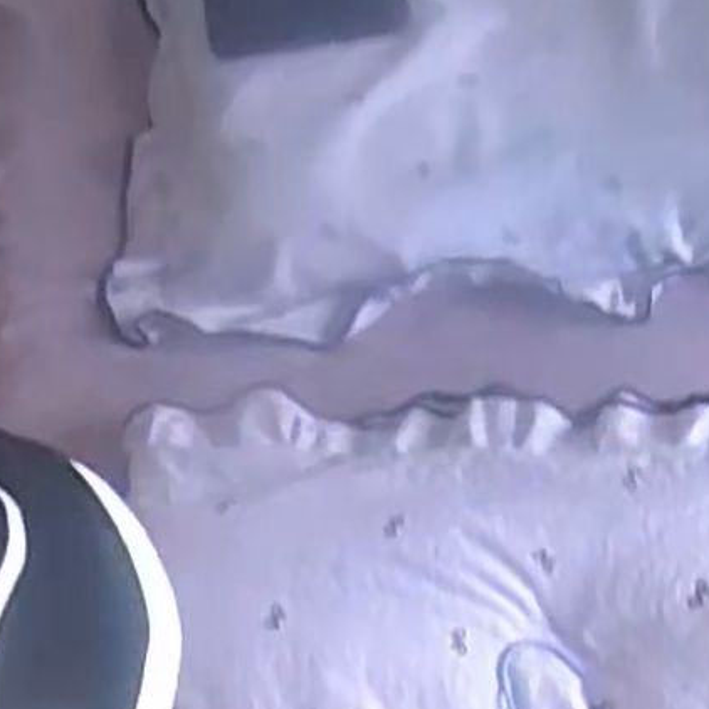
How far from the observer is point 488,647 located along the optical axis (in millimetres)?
745

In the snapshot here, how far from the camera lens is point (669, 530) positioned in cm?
76.3

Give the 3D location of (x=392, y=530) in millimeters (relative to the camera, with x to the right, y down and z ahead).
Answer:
(25, 114, 774)

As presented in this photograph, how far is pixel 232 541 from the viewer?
0.801 meters

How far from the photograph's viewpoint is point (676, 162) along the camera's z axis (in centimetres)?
95.7

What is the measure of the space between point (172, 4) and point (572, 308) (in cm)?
44.1

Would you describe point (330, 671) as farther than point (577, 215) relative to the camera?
No

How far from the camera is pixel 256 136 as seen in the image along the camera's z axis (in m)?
0.999

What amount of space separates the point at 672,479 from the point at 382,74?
1.350ft

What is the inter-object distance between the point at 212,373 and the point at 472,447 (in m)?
0.247

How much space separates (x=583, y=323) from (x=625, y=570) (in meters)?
0.275

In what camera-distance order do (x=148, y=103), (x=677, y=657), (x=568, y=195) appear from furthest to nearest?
(x=148, y=103) → (x=568, y=195) → (x=677, y=657)

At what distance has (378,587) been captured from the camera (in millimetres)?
757

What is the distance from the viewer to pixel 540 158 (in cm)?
96.9

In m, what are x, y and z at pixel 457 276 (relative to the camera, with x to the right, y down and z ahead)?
(0.083, -0.062, 0.970)

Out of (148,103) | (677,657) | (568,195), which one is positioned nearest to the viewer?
(677,657)

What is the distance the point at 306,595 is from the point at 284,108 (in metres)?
0.415

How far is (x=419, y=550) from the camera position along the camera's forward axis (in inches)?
30.03

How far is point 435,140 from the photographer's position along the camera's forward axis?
97.4cm

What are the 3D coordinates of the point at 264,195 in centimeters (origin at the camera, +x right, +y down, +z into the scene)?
(-7.1, -12.6, 98.3)

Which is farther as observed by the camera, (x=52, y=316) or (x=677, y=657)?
(x=52, y=316)

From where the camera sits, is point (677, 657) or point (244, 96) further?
point (244, 96)

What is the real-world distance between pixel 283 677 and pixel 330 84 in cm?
47.4
